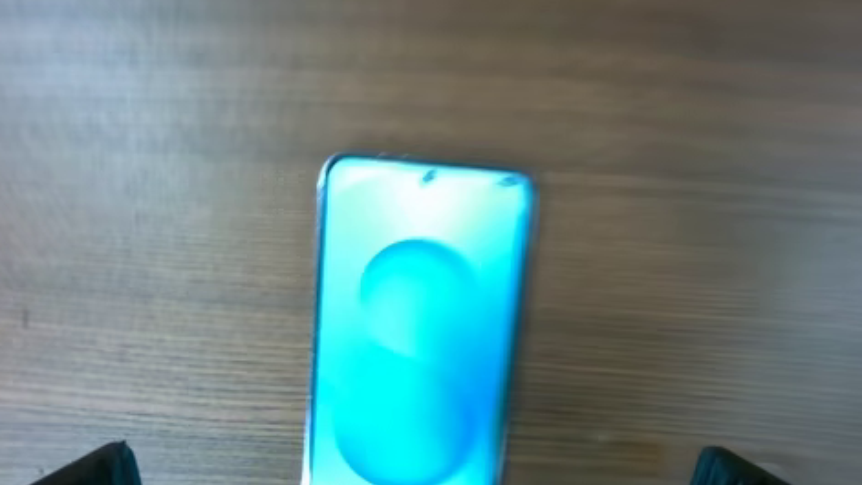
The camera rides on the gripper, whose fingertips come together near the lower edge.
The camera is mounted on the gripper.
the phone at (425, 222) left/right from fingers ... Right by 0.001 meters.
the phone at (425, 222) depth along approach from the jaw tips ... 0.116 meters.
